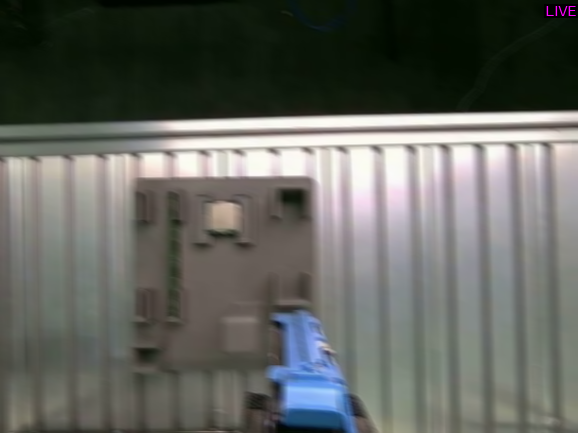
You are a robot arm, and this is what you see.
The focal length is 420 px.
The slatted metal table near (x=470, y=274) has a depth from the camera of 48.4 cm.
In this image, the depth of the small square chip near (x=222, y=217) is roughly 45.8 cm.
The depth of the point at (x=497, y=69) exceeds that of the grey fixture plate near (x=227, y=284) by 89.6 cm.
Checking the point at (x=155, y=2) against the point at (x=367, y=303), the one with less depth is the point at (x=367, y=303).
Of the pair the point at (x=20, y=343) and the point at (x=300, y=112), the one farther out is the point at (x=300, y=112).
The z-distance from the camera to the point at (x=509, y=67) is 136.3 cm.
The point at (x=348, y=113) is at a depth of 132.8 cm.
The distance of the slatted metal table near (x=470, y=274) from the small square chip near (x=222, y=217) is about 28.9 cm.
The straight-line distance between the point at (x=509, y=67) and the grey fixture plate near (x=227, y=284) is 130.4 cm.
